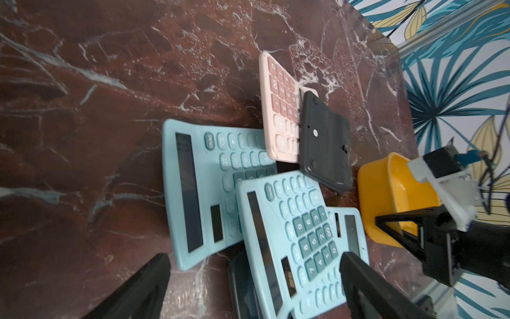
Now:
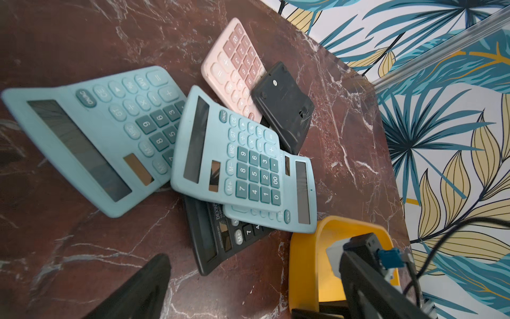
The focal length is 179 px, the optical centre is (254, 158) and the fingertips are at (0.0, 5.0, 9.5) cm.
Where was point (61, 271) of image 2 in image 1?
[112, 207]
